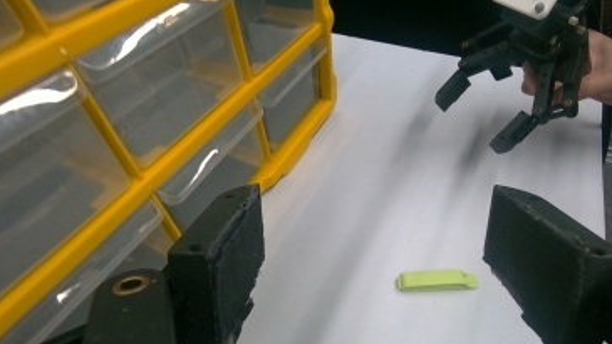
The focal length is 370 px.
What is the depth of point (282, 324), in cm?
29.4
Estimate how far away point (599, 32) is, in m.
0.340
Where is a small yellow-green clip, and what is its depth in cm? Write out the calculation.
Location: (428, 281)
Edge pixels: (398, 281), (477, 281)
Size in pixels = 477 - 398 = 79 px
True size ≈ 6.9 cm
Distance from the camera = focal length × true size / size in pixels = 370 × 6.9 / 79 = 32.3 cm
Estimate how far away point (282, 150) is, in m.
0.392
